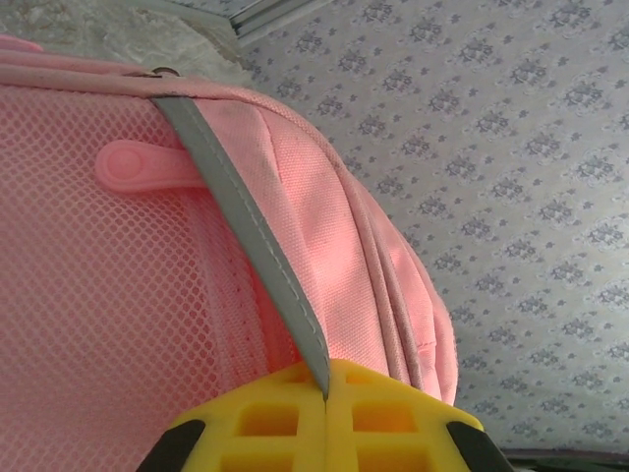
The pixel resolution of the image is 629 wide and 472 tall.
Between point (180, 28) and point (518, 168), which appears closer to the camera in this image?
point (180, 28)

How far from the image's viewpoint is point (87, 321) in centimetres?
8.6

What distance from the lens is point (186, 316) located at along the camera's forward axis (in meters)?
0.09

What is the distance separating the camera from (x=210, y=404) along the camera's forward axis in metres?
0.07

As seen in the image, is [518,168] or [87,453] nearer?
[87,453]

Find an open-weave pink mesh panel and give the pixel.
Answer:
(88, 295)

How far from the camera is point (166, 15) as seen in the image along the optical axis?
19.90 inches

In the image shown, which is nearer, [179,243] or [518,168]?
[179,243]

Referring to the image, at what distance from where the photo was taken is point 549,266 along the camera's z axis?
0.69m

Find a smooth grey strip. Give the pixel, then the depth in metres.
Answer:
[246, 236], 0.079 metres

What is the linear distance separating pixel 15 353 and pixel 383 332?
0.300 ft

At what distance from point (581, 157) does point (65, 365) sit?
72.8cm

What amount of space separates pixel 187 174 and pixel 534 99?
66.6 centimetres

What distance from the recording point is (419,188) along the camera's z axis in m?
0.71

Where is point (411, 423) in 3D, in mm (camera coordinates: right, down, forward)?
(16, 32, 66)

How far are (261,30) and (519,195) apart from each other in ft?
1.79

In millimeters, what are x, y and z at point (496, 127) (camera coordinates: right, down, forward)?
(295, -182, 637)

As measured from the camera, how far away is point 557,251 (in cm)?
67.4

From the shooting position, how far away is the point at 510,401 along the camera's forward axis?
2.649 feet
